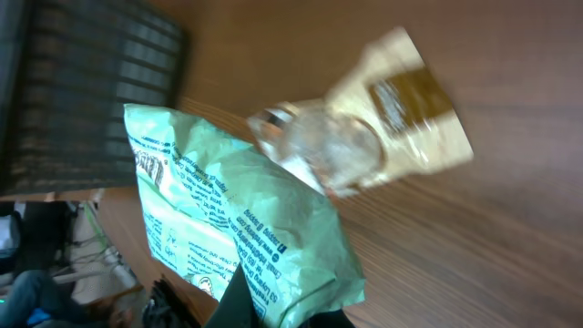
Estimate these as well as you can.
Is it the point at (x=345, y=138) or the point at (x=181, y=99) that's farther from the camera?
the point at (x=181, y=99)
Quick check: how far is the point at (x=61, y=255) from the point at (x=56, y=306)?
1.713 m
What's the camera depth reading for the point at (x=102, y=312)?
1.870 m
